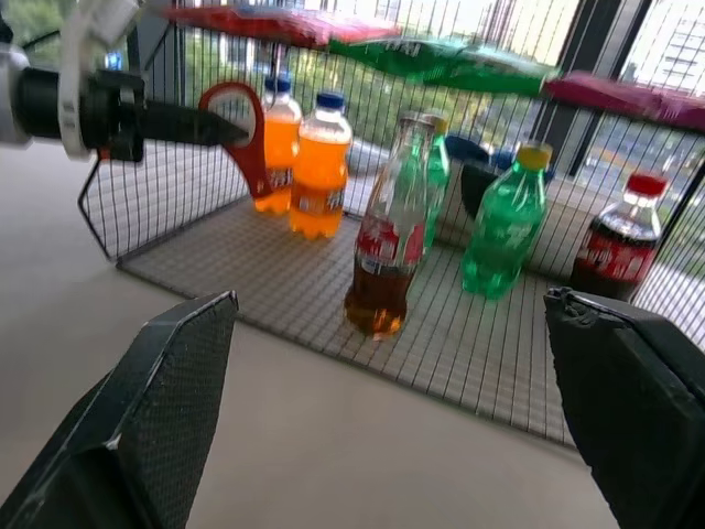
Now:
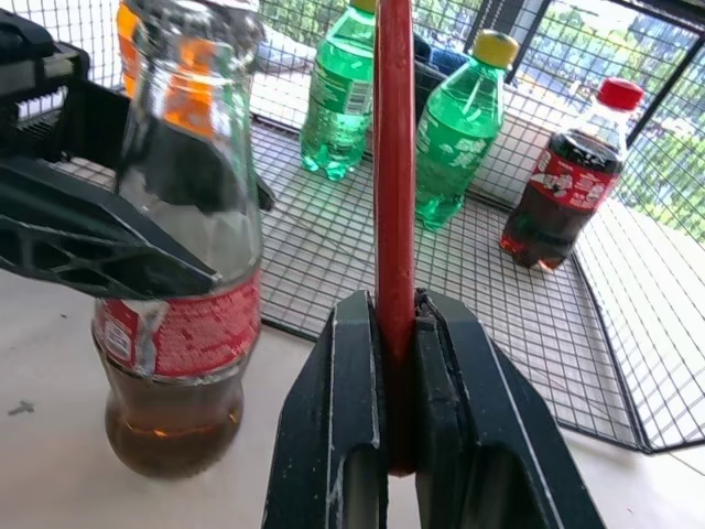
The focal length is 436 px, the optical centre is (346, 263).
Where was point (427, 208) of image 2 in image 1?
[490, 283]
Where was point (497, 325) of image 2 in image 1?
hidden
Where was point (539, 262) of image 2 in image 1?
hidden
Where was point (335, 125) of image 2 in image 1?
hidden
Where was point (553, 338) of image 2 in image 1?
hidden
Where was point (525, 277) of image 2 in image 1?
hidden
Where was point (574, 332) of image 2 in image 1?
hidden
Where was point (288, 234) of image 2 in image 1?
hidden
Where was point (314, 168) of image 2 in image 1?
hidden
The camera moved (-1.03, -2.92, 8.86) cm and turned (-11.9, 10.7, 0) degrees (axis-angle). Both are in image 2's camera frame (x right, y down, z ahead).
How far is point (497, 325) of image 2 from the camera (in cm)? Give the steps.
In image 1: hidden, so can't triangulate
Depth ≈ 32.1 cm
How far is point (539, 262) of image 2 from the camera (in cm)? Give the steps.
In image 1: hidden, so can't triangulate
Depth ≈ 39.6 cm
